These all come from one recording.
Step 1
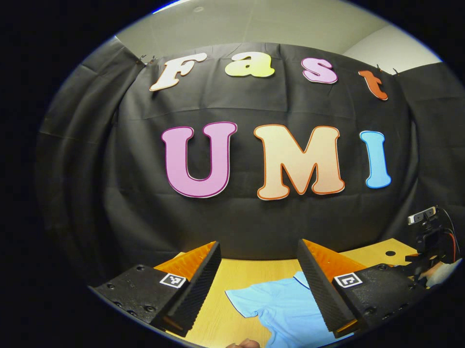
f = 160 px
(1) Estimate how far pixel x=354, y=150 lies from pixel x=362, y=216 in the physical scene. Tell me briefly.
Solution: Estimated: 12.6in.
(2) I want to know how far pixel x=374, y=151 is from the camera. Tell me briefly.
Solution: Maybe 17.0in.
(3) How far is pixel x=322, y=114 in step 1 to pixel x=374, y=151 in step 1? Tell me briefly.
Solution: 11.5in
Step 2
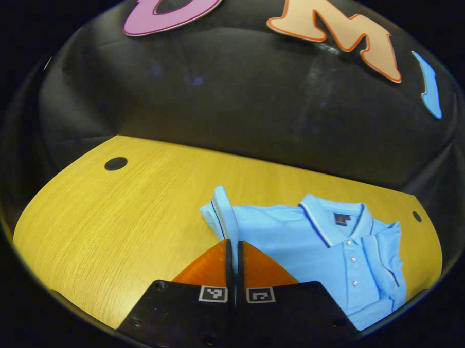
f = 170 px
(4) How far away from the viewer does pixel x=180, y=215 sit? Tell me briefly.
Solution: Looks like 8.2in.
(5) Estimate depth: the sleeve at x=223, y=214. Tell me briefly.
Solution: Somewhere near 6.0in.
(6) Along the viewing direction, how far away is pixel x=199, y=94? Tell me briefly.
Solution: Somewhere near 10.8in.
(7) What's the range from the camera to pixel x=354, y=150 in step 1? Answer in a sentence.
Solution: It's roughly 18.0in from the lens.
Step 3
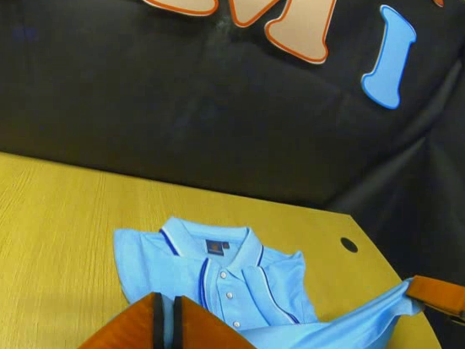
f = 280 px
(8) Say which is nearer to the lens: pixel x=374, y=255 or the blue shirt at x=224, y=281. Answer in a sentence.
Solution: I'd say the blue shirt at x=224, y=281.
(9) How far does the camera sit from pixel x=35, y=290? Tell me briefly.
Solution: Roughly 7.6in from the viewpoint.
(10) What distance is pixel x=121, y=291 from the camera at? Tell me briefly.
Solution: 9.8in.
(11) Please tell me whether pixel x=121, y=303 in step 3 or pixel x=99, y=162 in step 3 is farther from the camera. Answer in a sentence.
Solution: It's pixel x=99, y=162 in step 3.
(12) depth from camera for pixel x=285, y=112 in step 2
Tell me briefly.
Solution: 10.9in or so.
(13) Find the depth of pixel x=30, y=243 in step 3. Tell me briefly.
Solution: Maybe 9.3in.
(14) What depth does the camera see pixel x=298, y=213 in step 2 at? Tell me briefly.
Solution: 9.2in, roughly.
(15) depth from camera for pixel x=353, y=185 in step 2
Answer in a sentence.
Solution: It's about 13.0in away.
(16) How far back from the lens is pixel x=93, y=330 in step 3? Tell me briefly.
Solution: Roughly 7.5in from the viewpoint.
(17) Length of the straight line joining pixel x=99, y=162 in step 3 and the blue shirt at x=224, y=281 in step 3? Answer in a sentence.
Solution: I get 11.4in.
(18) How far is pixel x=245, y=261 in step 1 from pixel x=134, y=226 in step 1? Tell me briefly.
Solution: About 21.6in apart.
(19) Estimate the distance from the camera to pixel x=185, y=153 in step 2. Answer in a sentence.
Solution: I'd estimate 13.7in.
